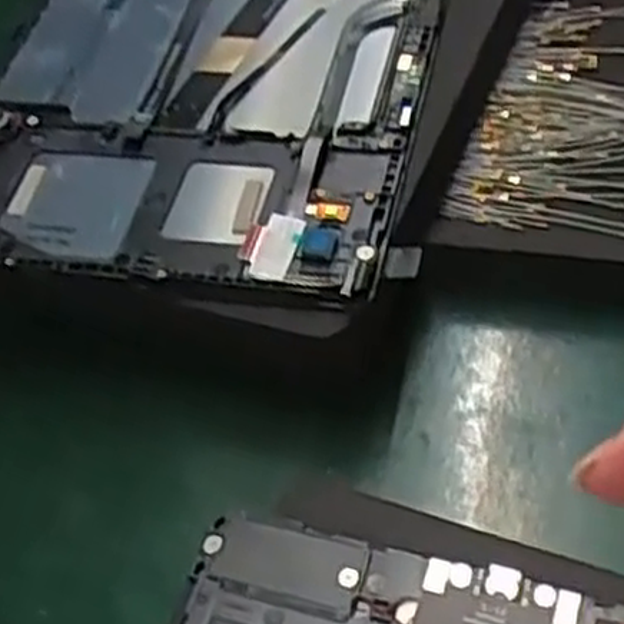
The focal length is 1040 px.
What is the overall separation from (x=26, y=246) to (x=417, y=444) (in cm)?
12.7

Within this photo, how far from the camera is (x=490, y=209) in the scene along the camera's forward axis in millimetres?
330

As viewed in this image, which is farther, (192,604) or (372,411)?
(372,411)

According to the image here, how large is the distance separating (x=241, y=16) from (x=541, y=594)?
0.726 feet

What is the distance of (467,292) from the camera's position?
0.320m

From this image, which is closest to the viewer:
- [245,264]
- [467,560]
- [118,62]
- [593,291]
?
[467,560]

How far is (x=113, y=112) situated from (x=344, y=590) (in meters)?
0.171

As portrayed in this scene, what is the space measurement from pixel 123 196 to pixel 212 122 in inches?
1.46

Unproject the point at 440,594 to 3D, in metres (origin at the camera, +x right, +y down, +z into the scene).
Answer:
(0.030, 0.066, 0.247)

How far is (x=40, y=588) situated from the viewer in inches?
11.63

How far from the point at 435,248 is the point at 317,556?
0.106m

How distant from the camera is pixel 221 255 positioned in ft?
0.972

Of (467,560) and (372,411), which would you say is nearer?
(467,560)

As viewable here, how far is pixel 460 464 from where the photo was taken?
0.297 meters

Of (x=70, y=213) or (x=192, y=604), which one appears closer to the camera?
(x=192, y=604)

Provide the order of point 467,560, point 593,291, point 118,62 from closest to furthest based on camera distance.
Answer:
point 467,560
point 593,291
point 118,62

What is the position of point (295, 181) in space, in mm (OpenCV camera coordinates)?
(-5, -39, 307)

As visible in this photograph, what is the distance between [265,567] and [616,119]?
0.194 metres

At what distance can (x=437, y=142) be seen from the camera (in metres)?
0.318

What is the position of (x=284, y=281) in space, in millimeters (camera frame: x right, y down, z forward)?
(-8, -8, 286)

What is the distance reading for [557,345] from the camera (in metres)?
0.315

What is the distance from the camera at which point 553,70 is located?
366mm

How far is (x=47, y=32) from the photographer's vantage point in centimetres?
37.4
